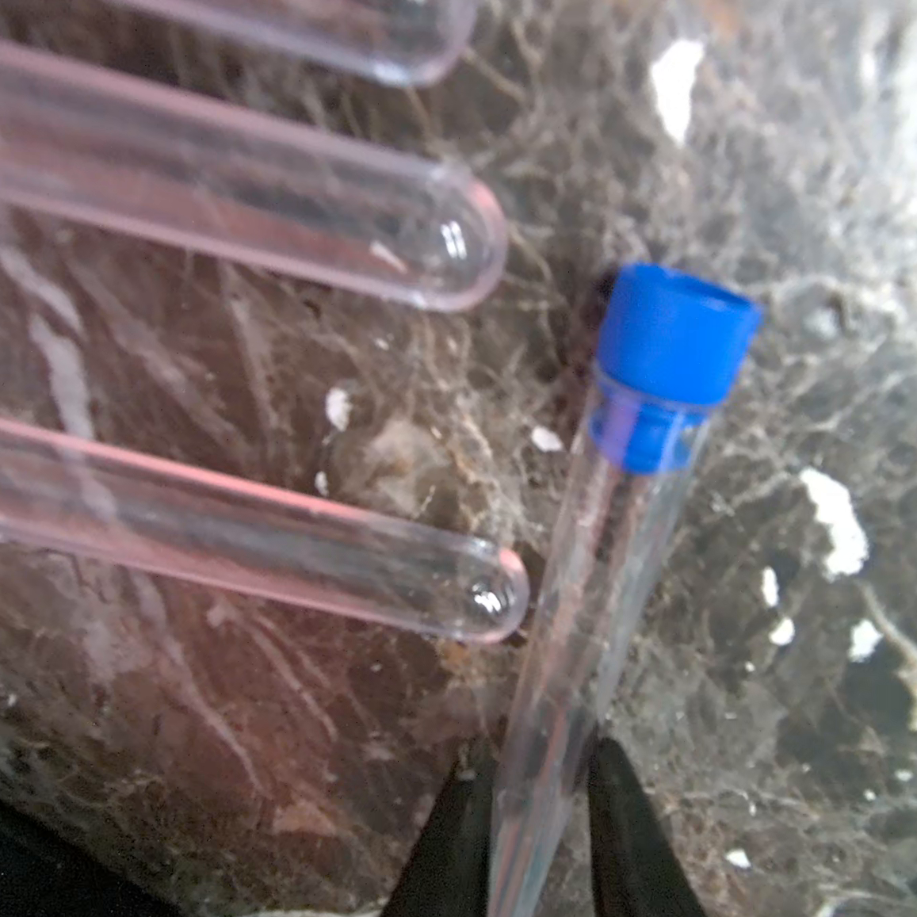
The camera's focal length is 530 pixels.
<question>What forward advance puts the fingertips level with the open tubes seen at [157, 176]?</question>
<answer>0.3 in ahead.</answer>
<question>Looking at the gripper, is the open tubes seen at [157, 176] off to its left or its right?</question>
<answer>Looks like left.</answer>
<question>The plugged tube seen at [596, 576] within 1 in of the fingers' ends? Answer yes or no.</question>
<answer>No</answer>
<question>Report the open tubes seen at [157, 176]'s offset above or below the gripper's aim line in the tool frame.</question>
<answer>The gripper should go 3.5 in up.</answer>
